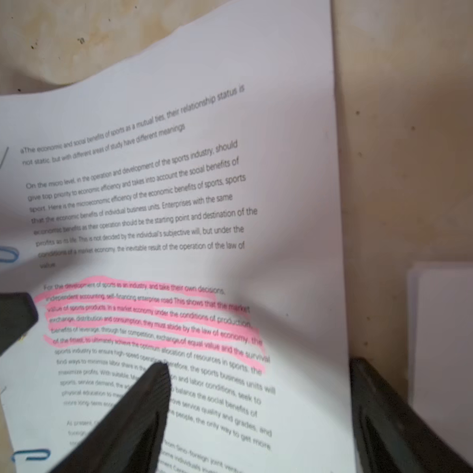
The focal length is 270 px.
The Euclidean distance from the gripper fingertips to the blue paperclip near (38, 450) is 23.9 centimetres.
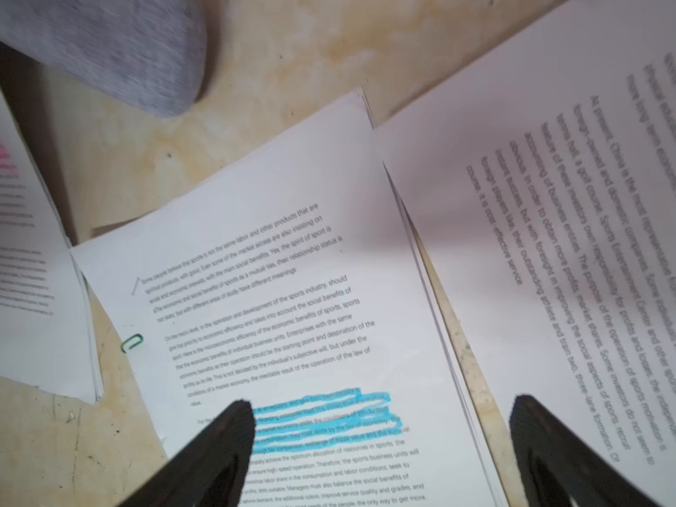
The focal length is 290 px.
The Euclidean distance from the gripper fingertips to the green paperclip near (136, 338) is 20.9 centimetres.
